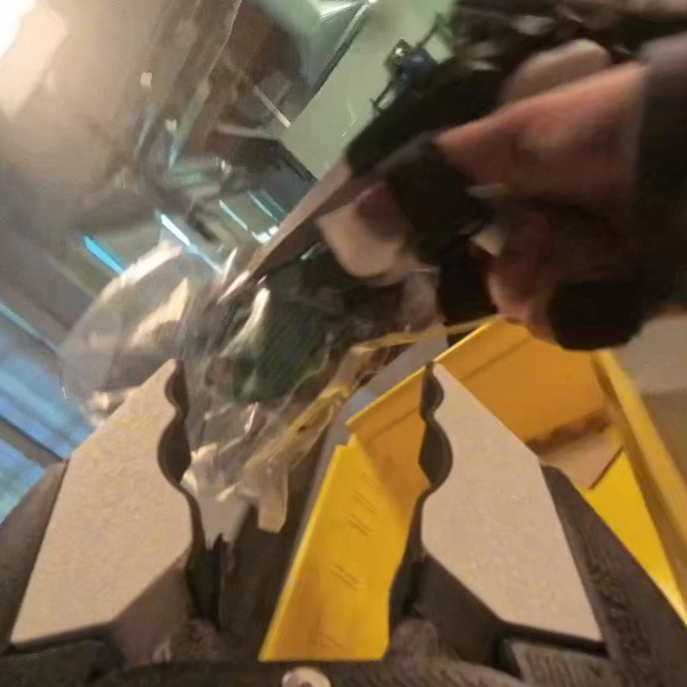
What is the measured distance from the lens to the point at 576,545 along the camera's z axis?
0.236 ft

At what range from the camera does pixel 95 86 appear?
2.761 metres

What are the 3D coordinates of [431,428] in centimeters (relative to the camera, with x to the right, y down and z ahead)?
(2.1, 2.2, 10.3)

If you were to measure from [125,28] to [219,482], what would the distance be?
3294 millimetres

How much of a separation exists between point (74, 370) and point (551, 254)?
0.274 meters

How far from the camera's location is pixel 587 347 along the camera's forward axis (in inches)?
6.23

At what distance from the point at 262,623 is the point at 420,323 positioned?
84.12 inches

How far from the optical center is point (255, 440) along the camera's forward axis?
17.4 centimetres

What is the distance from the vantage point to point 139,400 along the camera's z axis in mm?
104

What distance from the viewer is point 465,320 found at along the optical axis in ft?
0.703

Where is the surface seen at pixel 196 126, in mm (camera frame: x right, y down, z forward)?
(-1618, -2251, 4870)

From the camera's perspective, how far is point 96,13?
2627 millimetres

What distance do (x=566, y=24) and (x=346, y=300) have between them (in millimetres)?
121

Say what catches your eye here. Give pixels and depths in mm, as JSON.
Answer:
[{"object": "yellow plastic bin", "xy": [516, 381], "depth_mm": 329}]

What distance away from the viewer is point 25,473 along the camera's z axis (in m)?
2.386
